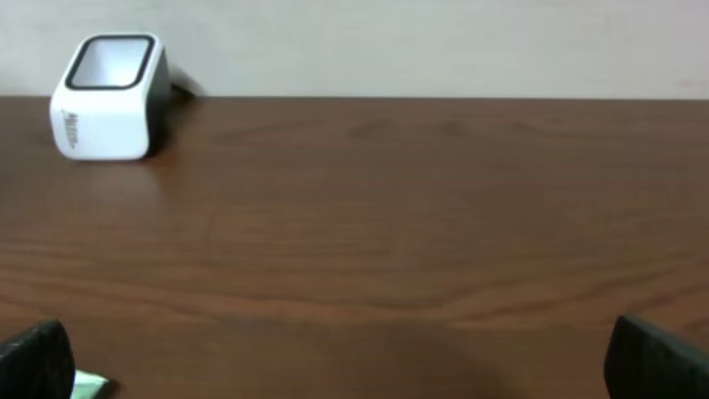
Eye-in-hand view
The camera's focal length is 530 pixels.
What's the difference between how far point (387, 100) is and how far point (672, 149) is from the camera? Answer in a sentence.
Along the viewing axis, point (387, 100) lies beyond point (672, 149) by 9.4 cm.
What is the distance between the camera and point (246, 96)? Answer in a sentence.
The distance from the camera to point (246, 96) comes out to 61.5 cm.
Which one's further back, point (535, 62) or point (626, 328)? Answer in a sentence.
Checking point (535, 62) against point (626, 328), the farther from the camera turns out to be point (535, 62).
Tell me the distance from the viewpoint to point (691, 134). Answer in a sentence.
The depth of point (691, 134) is 54.2 cm.
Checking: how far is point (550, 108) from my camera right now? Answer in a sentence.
The camera sees point (550, 108) at a depth of 59.4 cm.
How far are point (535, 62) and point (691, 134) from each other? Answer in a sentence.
The vector from point (535, 62) to point (691, 134) has a length of 17.2 cm.
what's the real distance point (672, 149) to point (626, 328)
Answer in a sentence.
The distance separating point (672, 149) and point (626, 328) is roughly 50.2 cm.
